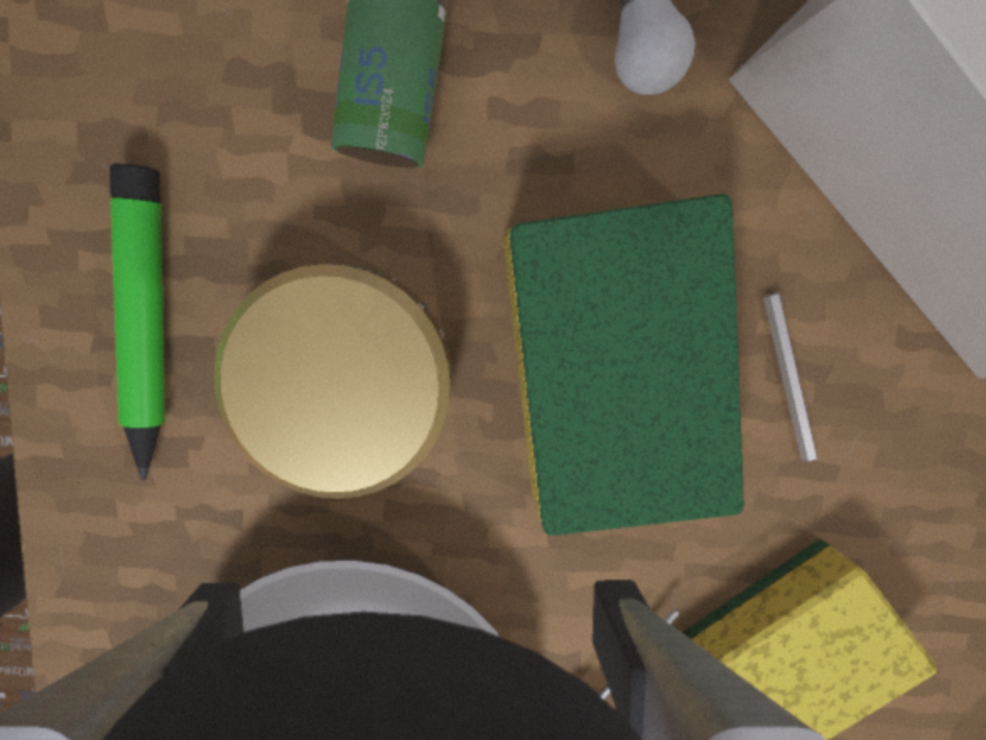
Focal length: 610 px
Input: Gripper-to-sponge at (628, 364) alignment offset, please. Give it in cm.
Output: right by 6.5, then up by 3.7
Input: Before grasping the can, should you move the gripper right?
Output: No
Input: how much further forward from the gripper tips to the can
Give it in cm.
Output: 9.9
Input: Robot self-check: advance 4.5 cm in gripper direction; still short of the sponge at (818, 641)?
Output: Yes
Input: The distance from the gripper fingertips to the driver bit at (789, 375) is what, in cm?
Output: 18.9
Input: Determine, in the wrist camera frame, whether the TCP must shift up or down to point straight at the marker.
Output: up
